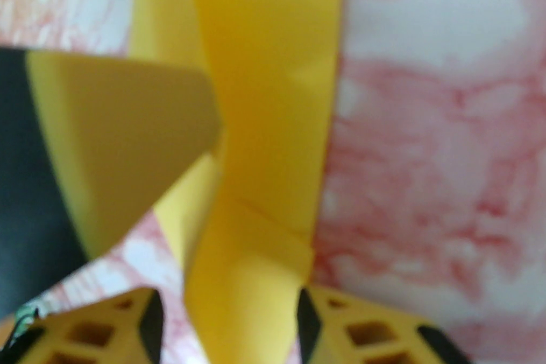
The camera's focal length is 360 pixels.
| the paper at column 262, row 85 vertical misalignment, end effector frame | Up 5.2 centimetres. |
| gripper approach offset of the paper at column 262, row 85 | 3.4 centimetres. |
